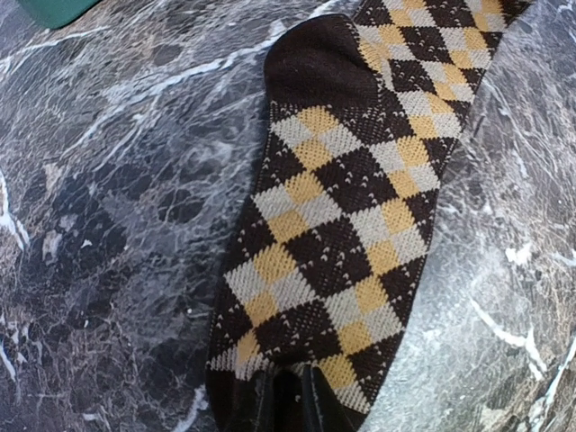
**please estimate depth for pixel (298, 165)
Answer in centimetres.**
I'd estimate 11.9 centimetres.

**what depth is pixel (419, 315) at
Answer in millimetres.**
Estimated at 112 millimetres.

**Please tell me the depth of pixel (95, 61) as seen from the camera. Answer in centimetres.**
I'd estimate 13.9 centimetres.

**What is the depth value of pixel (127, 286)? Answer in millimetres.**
115 millimetres from the camera.

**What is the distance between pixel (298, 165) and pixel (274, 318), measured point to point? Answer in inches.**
Somewhere around 2.3 inches.

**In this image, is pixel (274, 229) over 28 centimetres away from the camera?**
No.

